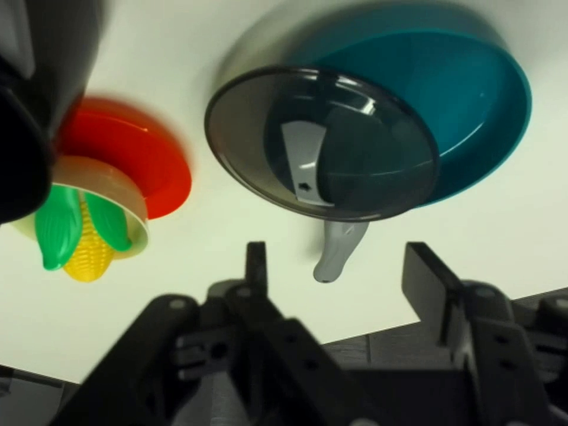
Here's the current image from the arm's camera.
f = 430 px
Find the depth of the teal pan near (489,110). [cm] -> ~21.1cm.
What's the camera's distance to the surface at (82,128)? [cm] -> ~21.7cm.
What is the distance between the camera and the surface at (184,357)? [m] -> ~0.112m.
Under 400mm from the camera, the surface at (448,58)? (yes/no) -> Yes.
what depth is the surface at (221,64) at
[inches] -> ~8.0in.
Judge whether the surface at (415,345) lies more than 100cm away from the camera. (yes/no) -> No.
